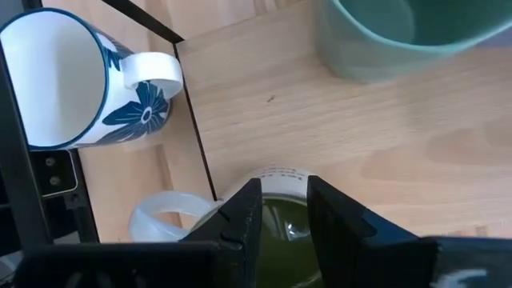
(1) fingers -> the thin black bar at (142, 17): lateral, vertical, depth? Tell me briefly.
Solution: 87 mm left, 74 mm up and 88 mm forward to get there.
(2) What planar nudge makes the fingers point straight at the teal-green mug at (390, 42)? Tell me briefly.
Solution: 37 mm right and 58 mm up.
(3) Which gripper-frame move puts the fingers right at the blue-flowered white mug at (94, 90)? Tell me briefly.
Solution: 109 mm left, 32 mm up and 57 mm forward.
